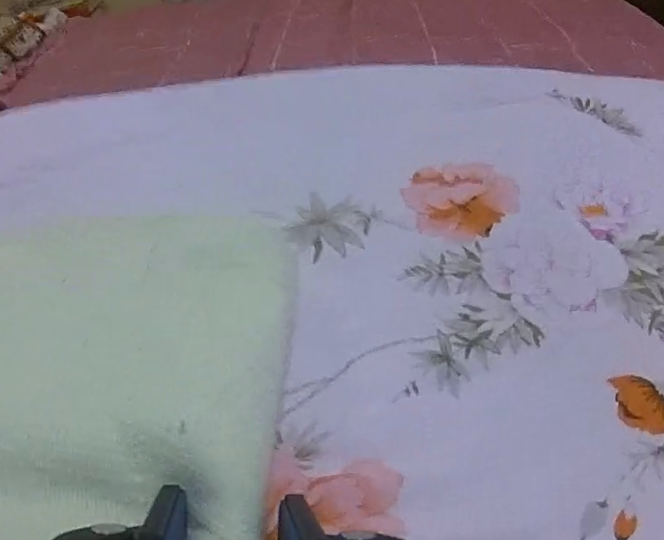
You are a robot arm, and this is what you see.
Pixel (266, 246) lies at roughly 272 millimeters from the camera.
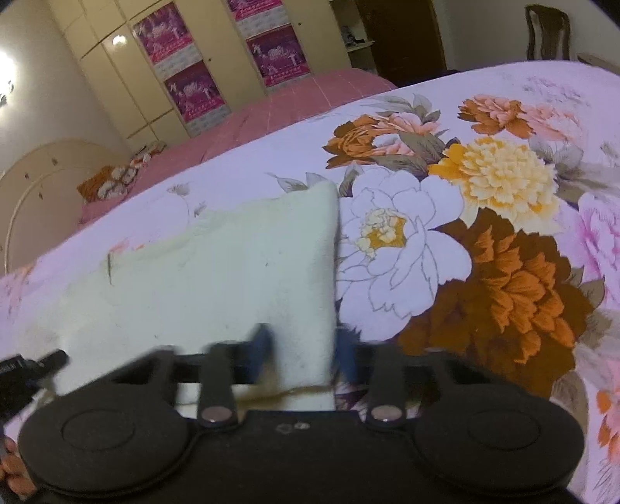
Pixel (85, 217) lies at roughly 1397 millimeters from the camera.
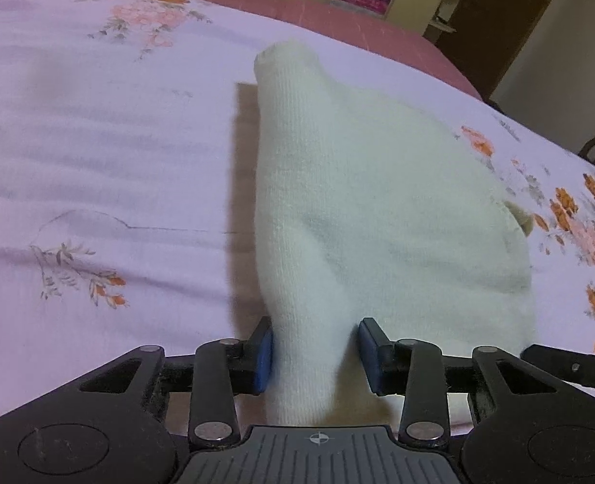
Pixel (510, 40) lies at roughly 2587 millimeters from the camera.
